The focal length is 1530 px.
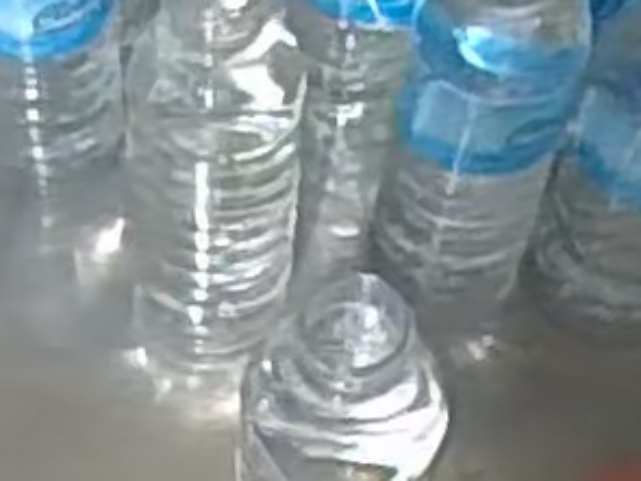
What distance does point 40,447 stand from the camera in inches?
25.00

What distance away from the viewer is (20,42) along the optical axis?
53.7 cm

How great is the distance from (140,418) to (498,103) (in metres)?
0.24

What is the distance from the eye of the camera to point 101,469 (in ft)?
2.20

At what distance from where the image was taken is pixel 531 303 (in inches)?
23.90

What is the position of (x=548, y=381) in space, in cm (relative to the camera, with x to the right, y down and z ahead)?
(9.0, 5.6, 62.9)

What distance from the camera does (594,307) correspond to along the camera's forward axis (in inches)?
23.67

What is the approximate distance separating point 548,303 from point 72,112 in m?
0.20

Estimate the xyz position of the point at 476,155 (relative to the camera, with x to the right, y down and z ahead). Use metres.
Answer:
(0.052, -0.028, 0.522)

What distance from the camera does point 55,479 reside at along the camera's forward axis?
25.08 inches

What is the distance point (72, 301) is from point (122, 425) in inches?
2.47

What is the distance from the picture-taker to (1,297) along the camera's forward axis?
625mm

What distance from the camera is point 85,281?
64.0 cm

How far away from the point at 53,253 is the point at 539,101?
22.4 centimetres

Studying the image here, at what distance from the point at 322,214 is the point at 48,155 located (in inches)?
4.59

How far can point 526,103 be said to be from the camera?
51.1 centimetres

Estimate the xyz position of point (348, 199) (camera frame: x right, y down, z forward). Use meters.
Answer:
(0.011, -0.017, 0.639)

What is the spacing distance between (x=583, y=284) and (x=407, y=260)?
6.6 centimetres
